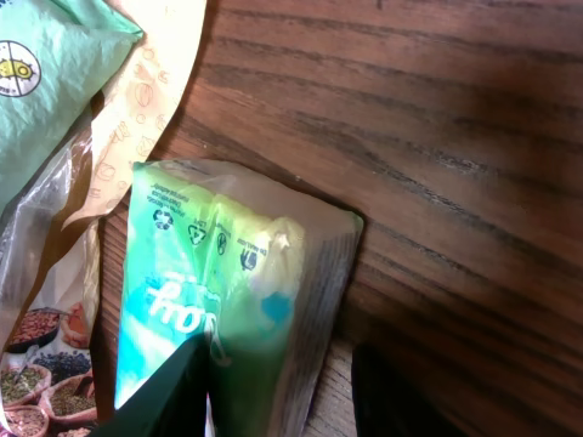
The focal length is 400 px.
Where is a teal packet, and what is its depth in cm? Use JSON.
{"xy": [241, 247], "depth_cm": 7.7}
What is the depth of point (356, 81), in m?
0.09
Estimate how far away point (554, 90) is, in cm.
7.1
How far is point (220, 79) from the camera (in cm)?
10.5
